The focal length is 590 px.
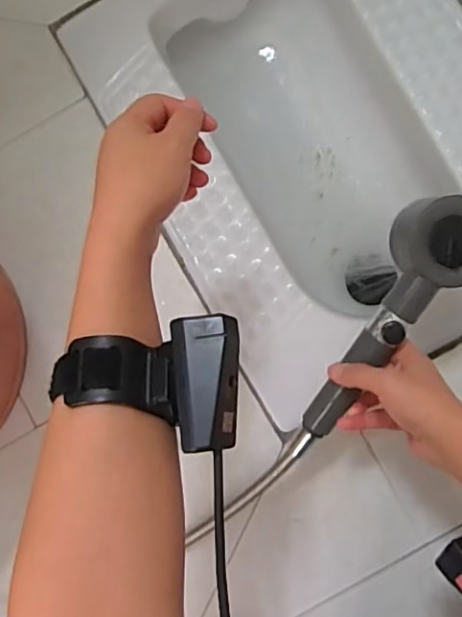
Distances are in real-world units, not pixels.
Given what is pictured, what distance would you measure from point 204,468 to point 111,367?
0.35 meters

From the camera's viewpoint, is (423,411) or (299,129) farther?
(299,129)

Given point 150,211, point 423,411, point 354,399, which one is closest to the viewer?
point 150,211

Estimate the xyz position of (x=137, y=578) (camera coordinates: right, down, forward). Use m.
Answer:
(-0.042, 0.122, 0.265)

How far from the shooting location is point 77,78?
2.240ft

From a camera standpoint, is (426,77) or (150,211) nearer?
(150,211)

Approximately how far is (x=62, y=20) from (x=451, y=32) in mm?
442

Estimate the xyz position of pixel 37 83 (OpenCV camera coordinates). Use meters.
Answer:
(-0.223, -0.261, 0.691)

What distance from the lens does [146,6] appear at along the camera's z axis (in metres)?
0.67

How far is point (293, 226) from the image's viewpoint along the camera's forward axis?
0.77 meters

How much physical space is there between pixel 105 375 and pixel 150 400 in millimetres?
26

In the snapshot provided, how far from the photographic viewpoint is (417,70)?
63.9 cm

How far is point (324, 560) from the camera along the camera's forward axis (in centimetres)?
60.2

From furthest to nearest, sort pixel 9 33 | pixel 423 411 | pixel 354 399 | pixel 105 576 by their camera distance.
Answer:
pixel 9 33
pixel 354 399
pixel 423 411
pixel 105 576

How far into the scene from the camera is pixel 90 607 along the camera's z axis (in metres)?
0.26

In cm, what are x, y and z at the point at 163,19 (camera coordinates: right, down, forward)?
(-7.7, -33.3, 68.3)

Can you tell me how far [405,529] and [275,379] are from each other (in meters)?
0.20

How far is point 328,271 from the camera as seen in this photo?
0.81m

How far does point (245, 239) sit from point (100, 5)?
1.060ft

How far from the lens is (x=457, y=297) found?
593 mm

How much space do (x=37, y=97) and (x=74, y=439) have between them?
529 millimetres

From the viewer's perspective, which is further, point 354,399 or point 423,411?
point 354,399

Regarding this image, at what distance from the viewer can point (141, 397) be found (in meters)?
0.29
